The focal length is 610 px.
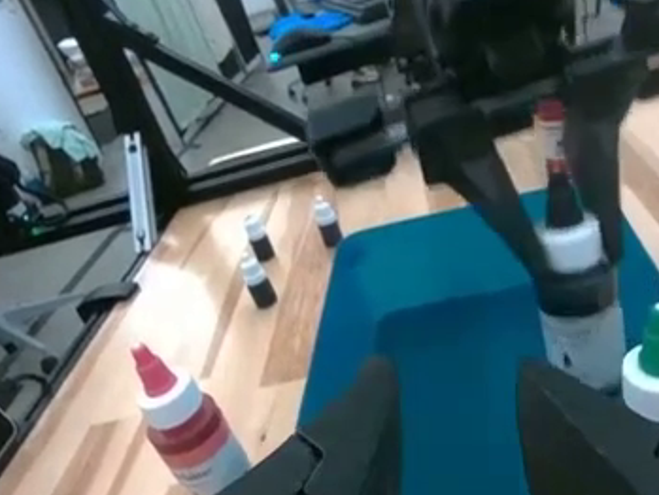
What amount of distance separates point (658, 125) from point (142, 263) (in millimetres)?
569

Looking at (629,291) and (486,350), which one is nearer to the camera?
(629,291)

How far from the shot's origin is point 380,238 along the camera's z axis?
0.44 meters

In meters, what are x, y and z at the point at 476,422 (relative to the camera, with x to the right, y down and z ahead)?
(0.085, 0.101, 0.342)

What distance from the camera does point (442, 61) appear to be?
262 mm

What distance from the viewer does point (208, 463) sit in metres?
0.30

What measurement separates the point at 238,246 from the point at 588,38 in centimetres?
46.8

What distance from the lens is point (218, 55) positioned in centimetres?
528.8

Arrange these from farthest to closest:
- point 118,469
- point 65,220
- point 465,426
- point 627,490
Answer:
1. point 65,220
2. point 118,469
3. point 465,426
4. point 627,490

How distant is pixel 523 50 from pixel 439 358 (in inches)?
8.49

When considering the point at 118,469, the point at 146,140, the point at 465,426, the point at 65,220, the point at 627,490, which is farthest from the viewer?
the point at 65,220

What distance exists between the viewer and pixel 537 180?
581 mm

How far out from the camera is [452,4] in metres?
0.23

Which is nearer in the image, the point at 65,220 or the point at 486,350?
the point at 486,350

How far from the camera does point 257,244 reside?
606mm

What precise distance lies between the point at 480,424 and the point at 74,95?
4839 millimetres

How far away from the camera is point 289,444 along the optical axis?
72 mm

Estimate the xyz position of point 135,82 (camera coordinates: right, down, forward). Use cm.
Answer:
(-22.6, -19.3, 75.9)

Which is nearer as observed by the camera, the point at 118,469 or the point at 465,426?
the point at 465,426

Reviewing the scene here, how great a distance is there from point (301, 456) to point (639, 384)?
0.567 feet

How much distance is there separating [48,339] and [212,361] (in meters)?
2.41

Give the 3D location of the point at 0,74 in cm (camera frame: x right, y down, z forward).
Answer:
(-193.4, -102.1, 391.5)

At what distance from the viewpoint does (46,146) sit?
3.96 meters
